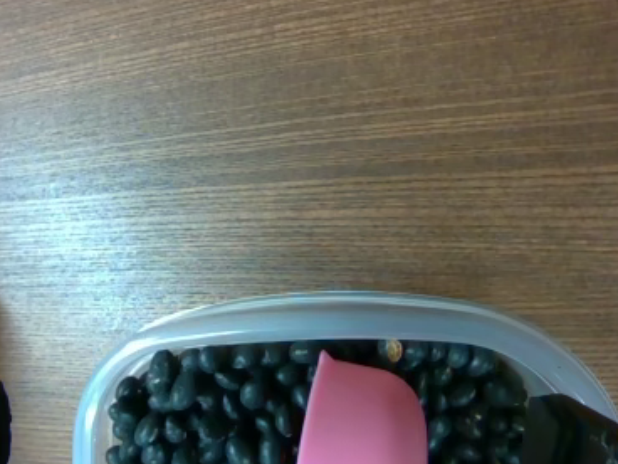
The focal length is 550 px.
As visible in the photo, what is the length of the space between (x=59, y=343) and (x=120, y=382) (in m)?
0.11

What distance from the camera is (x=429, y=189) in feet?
0.73

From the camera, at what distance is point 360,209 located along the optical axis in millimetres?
229

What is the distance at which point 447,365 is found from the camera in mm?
175

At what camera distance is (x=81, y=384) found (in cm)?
26.1

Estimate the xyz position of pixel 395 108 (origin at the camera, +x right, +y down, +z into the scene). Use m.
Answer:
(0.036, -0.051, 0.228)

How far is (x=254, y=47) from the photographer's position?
9.68 inches

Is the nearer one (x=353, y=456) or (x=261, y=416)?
(x=353, y=456)

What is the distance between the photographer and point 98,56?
26.8 centimetres

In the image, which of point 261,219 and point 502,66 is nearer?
point 502,66

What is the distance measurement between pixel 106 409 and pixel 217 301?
79mm

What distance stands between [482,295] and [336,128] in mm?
90

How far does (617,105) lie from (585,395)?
0.12m

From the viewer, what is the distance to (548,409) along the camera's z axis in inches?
3.72

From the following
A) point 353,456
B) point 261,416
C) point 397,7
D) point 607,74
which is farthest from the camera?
point 397,7

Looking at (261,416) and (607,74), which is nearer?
(261,416)

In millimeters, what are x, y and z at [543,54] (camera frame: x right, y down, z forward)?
(90, -68, 214)

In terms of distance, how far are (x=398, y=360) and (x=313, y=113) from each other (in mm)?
115

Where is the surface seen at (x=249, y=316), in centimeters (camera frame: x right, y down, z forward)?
(-1.8, 2.5, 16.4)

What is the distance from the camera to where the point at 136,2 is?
0.26 meters

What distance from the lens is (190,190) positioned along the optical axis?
251mm

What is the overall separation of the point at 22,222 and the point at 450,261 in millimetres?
214

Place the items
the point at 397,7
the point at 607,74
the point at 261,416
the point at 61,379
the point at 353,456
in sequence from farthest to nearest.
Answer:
the point at 61,379, the point at 397,7, the point at 607,74, the point at 261,416, the point at 353,456
